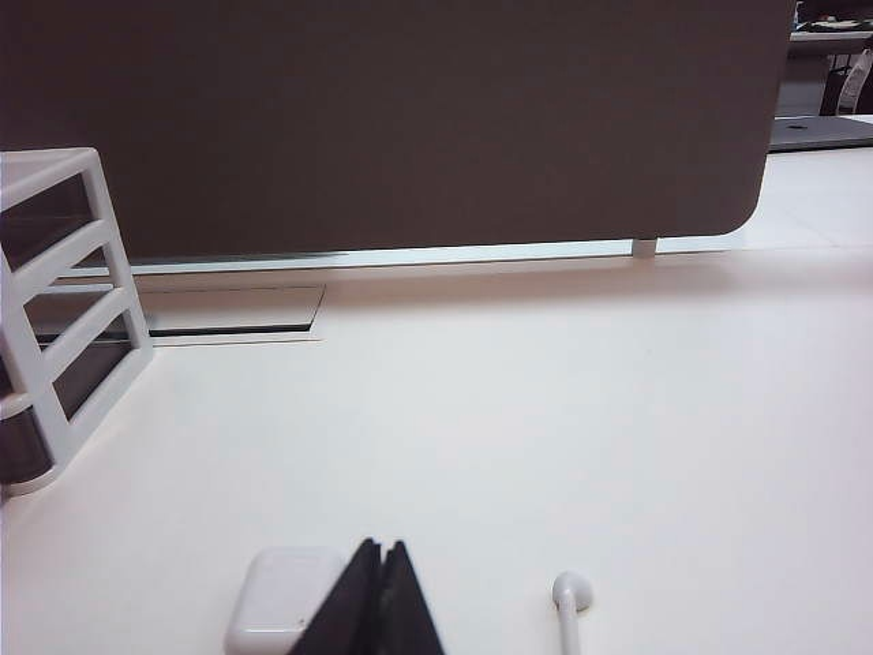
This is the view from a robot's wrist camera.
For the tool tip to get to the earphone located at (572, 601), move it 0.062 m right, 0.161 m down and 0.107 m forward.
